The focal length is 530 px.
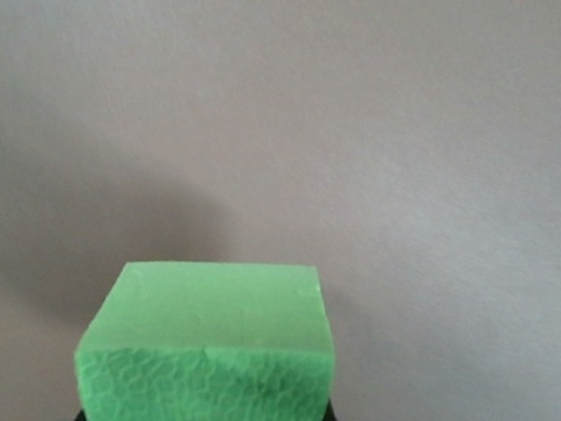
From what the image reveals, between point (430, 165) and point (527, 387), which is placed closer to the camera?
point (430, 165)

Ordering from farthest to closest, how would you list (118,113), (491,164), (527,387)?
(527,387)
(491,164)
(118,113)

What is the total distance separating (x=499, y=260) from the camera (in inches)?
9.67

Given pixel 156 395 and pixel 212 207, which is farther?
pixel 212 207

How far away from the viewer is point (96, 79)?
0.21 m

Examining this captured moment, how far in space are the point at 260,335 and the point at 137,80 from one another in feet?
0.44

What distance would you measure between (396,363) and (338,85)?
0.428 ft

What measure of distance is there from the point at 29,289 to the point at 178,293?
11.8cm

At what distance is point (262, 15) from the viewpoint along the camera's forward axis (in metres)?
0.21

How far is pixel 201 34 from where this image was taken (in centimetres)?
21.3

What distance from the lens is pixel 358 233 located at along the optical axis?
0.773 ft

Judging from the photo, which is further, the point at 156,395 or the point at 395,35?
the point at 395,35

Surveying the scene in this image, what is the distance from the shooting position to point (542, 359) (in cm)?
25.8

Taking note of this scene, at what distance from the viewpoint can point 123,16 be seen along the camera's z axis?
208 millimetres

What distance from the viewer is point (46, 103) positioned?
210mm

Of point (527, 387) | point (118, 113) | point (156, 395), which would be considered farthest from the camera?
point (527, 387)

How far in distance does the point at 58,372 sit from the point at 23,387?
0.70 inches

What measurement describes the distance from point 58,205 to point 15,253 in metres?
0.03

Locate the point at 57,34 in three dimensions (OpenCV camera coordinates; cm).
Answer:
(-9.0, -7.1, 20.6)

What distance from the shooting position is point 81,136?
0.21m

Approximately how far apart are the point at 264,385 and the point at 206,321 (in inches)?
0.82

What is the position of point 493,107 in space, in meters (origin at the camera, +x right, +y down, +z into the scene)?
(0.092, -0.044, 0.233)

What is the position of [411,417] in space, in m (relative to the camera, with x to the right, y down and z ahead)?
(0.063, 0.100, 0.255)
